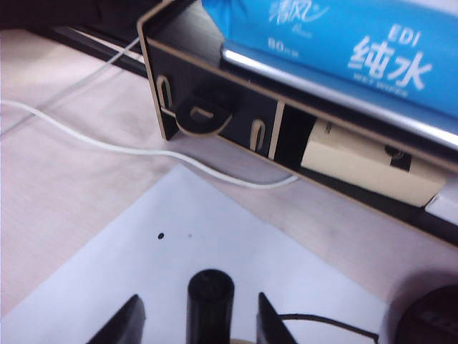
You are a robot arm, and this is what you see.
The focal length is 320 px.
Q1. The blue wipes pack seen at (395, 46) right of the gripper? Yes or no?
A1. yes

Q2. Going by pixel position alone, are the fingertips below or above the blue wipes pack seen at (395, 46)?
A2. below

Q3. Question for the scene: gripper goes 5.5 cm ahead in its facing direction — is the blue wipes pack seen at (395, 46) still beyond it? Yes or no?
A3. yes

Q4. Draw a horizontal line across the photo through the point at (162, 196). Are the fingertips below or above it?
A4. below

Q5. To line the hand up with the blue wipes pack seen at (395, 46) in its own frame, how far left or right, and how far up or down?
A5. 8.3 cm right; 5.1 cm up

